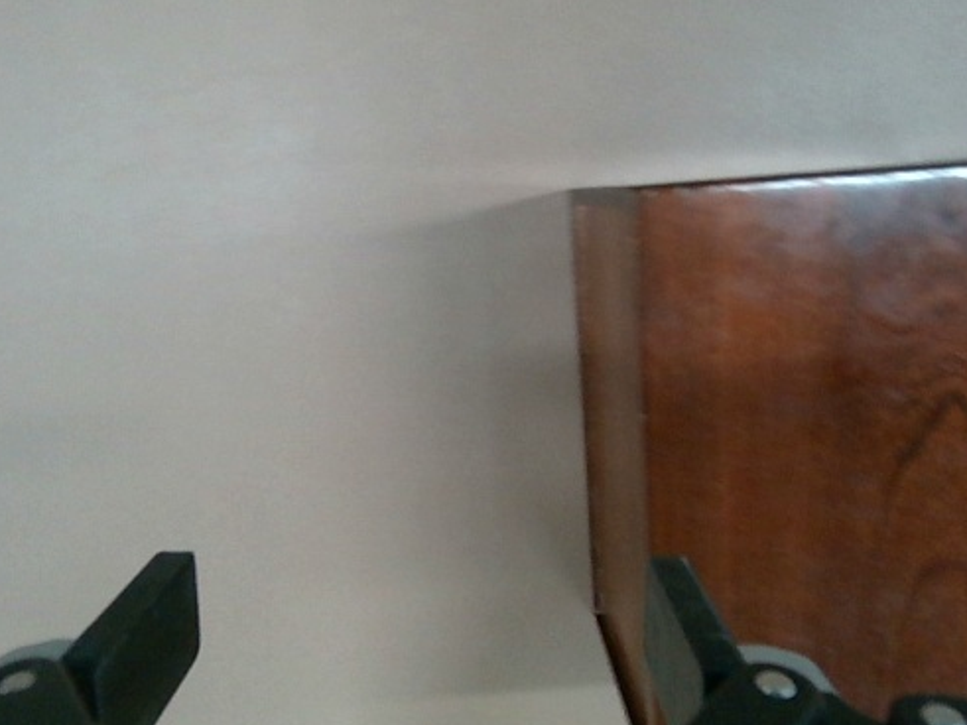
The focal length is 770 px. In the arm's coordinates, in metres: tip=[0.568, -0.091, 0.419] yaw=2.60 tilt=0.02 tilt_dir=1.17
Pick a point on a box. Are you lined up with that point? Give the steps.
Box: at (857, 440)
Spot straight below the gripper: (454, 328)
Gap right in the image ≈ 0.206 m
Gap up in the image ≈ -0.032 m
Image right, in the arm's axes = (cos(yaw), sin(yaw)) = (cos(2.60), sin(2.60)) = (-0.857, 0.516)
Image up, in the arm's axes = (-sin(yaw), cos(yaw)) = (-0.516, -0.857)
Move = gap right × image right + gap up × image up = 0.206 × (-0.857, 0.516) + (-0.032) × (-0.516, -0.857) = (-0.160, 0.134) m
New position = tip + move = (0.568, -0.091) + (-0.160, 0.134) = (0.408, 0.043) m
Length of the move = √((-0.160)² + 0.134²) = 0.209 m
Lined up (within 0.02 m)? 0.209 ≥ 0.02, so no
